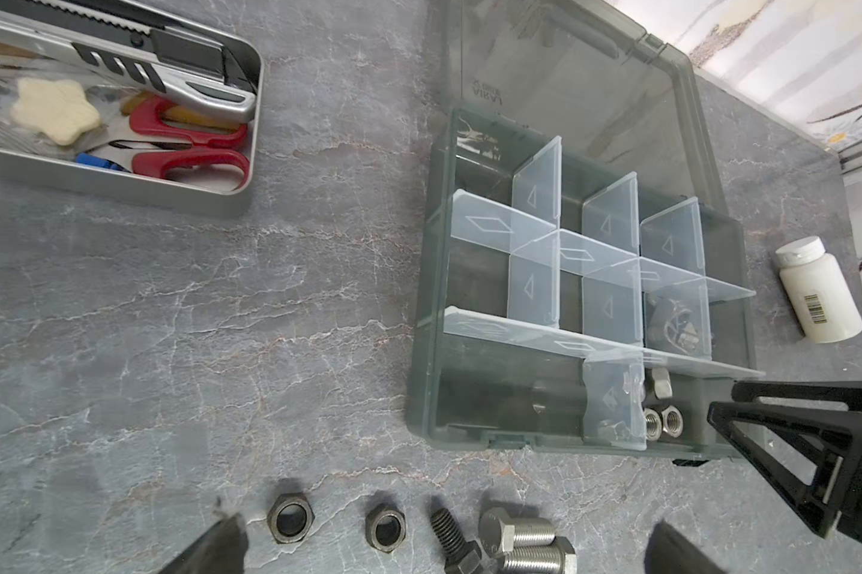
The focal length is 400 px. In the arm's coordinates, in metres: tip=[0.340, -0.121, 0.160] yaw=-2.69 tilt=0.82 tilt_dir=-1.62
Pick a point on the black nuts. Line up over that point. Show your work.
Black nuts: at (292, 519)
Where the gripper would land: (319, 463)
Error right in the picture: about -0.012 m
Error up in the picture: about -0.025 m
Picture right, in the arm's axes = (cos(yaw), sin(yaw)) = (cos(-2.69), sin(-2.69)) = (-0.900, -0.436)
Picture up, in the arm's axes = (-sin(yaw), cos(yaw)) = (0.436, -0.900)
Move = error right * picture right + error up * picture up = -0.012 * (-0.900, -0.436) + (-0.025) * (0.436, -0.900) = (0.000, 0.028) m
New position = tip + move = (0.340, -0.121) + (0.000, 0.028) = (0.340, -0.093) m
Length of the move = sqrt(0.000^2 + 0.028^2) = 0.028 m
Lined up before moving (within 0.02 m)? 0.028 >= 0.02, so no
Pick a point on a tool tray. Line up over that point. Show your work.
Tool tray: at (203, 200)
Where the gripper would land: (319, 463)
Error right in the picture: about -0.069 m
Error up in the picture: about 0.125 m
Picture right, in the arm's axes = (cos(yaw), sin(yaw)) = (cos(-2.69), sin(-2.69)) = (-0.900, -0.436)
Picture up, in the arm's axes = (-sin(yaw), cos(yaw)) = (0.436, -0.900)
Move = error right * picture right + error up * picture up = -0.069 * (-0.900, -0.436) + 0.125 * (0.436, -0.900) = (0.117, -0.082) m
New position = tip + move = (0.340, -0.121) + (0.117, -0.082) = (0.457, -0.203) m
Length of the move = sqrt(0.117^2 + (-0.082)^2) = 0.143 m
Lined up before moving (within 0.02 m)? 0.143 >= 0.02, so no
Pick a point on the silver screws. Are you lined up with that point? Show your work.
Silver screws: at (521, 537)
Where the gripper would land: (319, 463)
Error right in the picture: about 0.124 m
Error up in the picture: about -0.045 m
Picture right, in the arm's axes = (cos(yaw), sin(yaw)) = (cos(-2.69), sin(-2.69)) = (-0.900, -0.436)
Picture up, in the arm's axes = (-sin(yaw), cos(yaw)) = (0.436, -0.900)
Move = error right * picture right + error up * picture up = 0.124 * (-0.900, -0.436) + (-0.045) * (0.436, -0.900) = (-0.131, -0.014) m
New position = tip + move = (0.340, -0.121) + (-0.131, -0.014) = (0.209, -0.135) m
Length of the move = sqrt((-0.131)^2 + (-0.014)^2) = 0.132 m
Lined up (within 0.02 m)? 0.132 >= 0.02, so no
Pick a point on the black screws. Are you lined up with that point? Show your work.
Black screws: at (454, 540)
Where the gripper would land: (319, 463)
Error right in the picture: about 0.077 m
Error up in the picture: about -0.042 m
Picture right, in the arm's axes = (cos(yaw), sin(yaw)) = (cos(-2.69), sin(-2.69)) = (-0.900, -0.436)
Picture up, in the arm's axes = (-sin(yaw), cos(yaw)) = (0.436, -0.900)
Move = error right * picture right + error up * picture up = 0.077 * (-0.900, -0.436) + (-0.042) * (0.436, -0.900) = (-0.088, 0.004) m
New position = tip + move = (0.340, -0.121) + (-0.088, 0.004) = (0.252, -0.117) m
Length of the move = sqrt((-0.088)^2 + 0.004^2) = 0.088 m
Lined up (within 0.02 m)? 0.088 >= 0.02, so no
